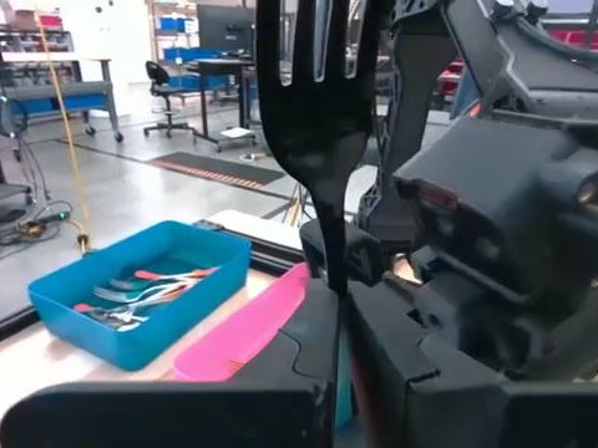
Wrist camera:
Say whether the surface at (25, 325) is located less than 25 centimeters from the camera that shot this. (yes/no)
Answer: no
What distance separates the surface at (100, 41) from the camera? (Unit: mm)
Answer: 5202 millimeters
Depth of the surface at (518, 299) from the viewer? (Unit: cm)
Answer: 13.3 centimeters
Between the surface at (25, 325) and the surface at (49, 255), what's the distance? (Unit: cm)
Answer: 222.0 centimeters
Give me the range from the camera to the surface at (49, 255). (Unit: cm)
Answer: 243.3 centimeters
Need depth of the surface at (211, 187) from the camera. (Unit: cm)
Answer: 362.2 centimeters
